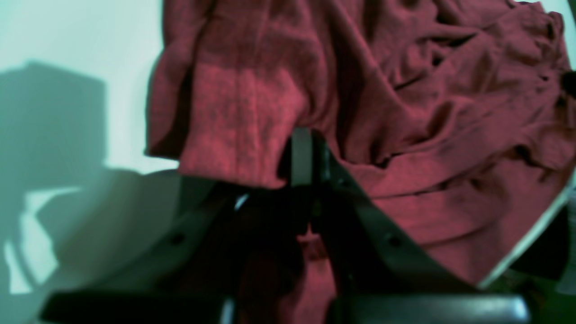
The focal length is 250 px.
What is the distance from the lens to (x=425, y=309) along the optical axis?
40mm

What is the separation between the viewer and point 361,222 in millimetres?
68

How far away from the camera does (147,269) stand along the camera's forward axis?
0.054m

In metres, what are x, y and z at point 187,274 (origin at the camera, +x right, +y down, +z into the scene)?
(-0.024, 0.025, 0.056)

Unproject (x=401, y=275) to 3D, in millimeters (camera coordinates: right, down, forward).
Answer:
(24, 24, 53)

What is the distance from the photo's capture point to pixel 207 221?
0.070 metres

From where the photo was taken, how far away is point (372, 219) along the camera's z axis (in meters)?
0.069

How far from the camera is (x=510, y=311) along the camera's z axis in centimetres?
4.0

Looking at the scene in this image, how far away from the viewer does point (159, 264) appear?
0.056 m

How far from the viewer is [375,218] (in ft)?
0.231
